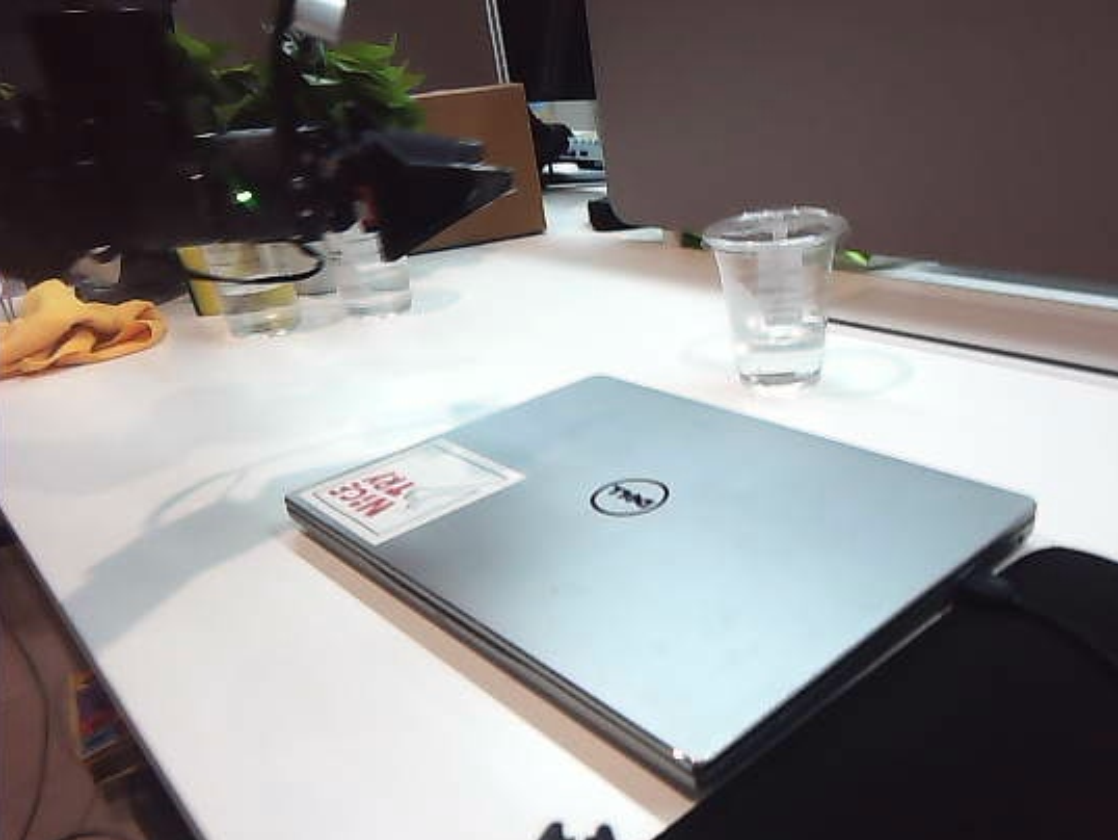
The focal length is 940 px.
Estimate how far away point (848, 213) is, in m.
0.869
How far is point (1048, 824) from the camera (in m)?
0.288
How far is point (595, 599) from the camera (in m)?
0.396
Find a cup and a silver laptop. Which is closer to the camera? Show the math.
Cup: at (772, 250), depth ~ 59.1 cm
Silver laptop: at (688, 570), depth ~ 40.9 cm
Compare the depths: 40.9 < 59.1
Closer to the camera: silver laptop
